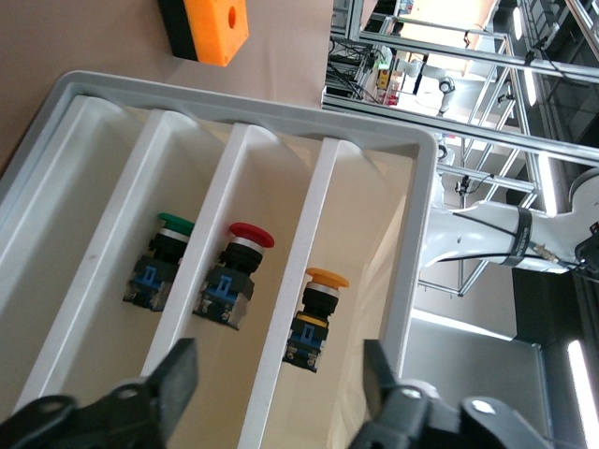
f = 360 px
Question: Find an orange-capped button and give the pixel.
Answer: (318, 313)

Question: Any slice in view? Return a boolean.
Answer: false

